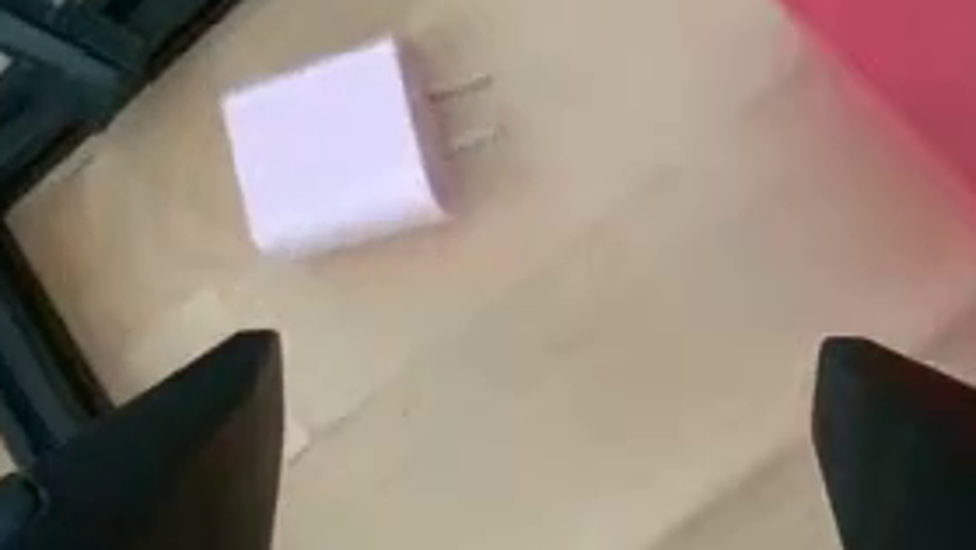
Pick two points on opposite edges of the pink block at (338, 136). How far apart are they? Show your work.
Real size: about 3.9 cm
Opposite edges: (319, 61), (366, 241)
Size in pixels = sqrt((366 - 319)^2 + (241 - 61)^2) = 186 px
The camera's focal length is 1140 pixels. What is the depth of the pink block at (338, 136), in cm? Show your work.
Distance = focal length * real size / size in pixels = 1140 * 3.9 / 186 = 23.9 cm
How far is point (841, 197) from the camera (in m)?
0.23
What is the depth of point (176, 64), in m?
0.28
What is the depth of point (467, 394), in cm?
25.1
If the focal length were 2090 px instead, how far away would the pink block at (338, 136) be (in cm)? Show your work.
Distance = focal length * real size / size in pixels = 2090 * 3.9 / 186 = 43.8 cm
